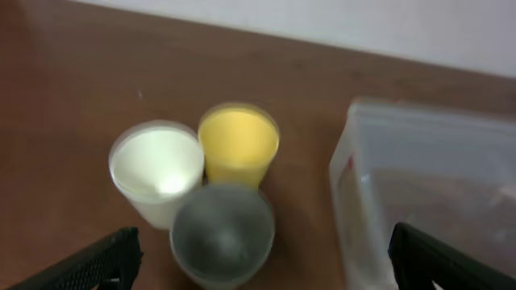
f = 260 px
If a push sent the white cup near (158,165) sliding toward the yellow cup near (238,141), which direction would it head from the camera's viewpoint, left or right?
right

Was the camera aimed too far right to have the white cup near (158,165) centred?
yes

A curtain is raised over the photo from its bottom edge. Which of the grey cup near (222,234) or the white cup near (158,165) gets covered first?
the grey cup

